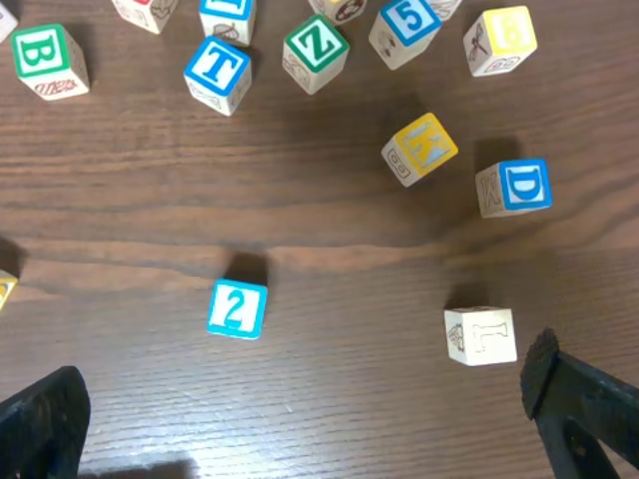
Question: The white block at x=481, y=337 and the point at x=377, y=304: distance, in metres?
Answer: about 0.064 m

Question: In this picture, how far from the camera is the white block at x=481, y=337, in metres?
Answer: about 0.256 m

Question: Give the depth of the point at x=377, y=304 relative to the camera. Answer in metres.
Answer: about 0.281 m

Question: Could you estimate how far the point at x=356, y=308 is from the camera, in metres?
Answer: about 0.279 m

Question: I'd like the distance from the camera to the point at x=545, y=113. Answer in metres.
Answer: about 0.311 m

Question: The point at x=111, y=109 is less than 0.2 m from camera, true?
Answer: no

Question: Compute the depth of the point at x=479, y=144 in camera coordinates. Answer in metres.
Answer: about 0.302 m

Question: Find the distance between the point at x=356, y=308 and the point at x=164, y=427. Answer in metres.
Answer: about 0.139 m

